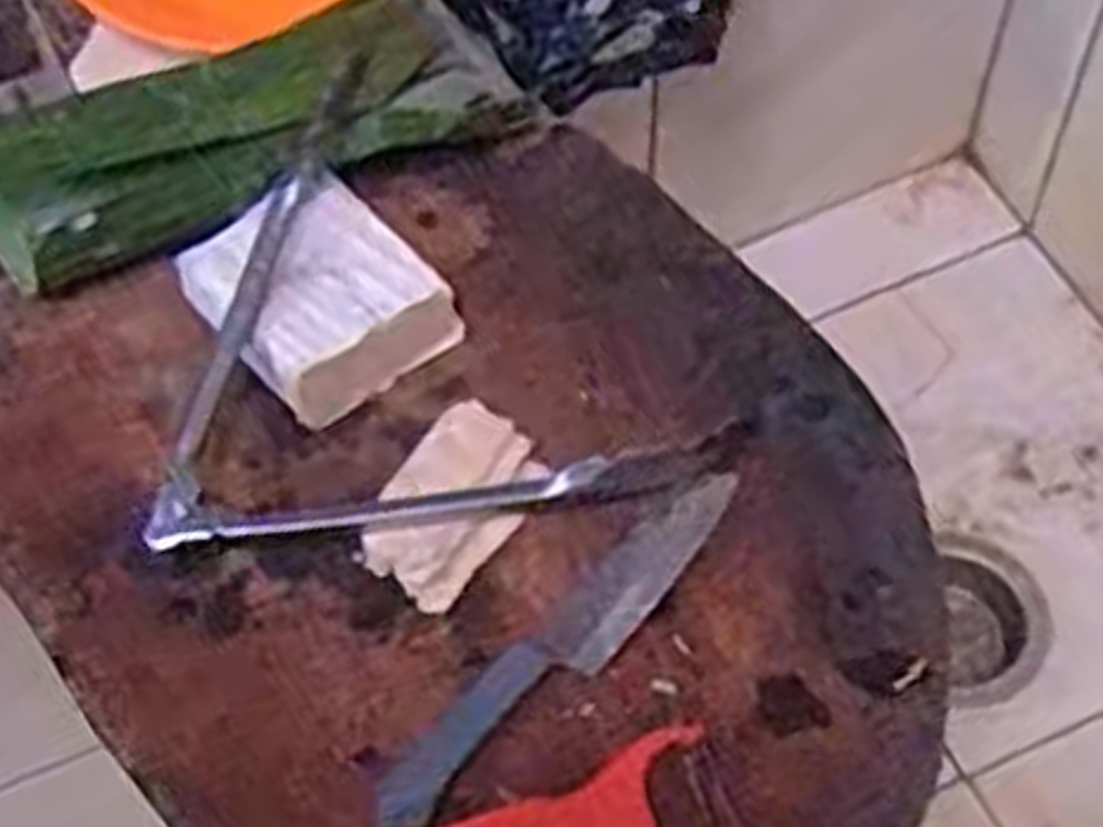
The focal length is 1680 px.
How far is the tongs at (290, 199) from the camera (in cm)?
63.5
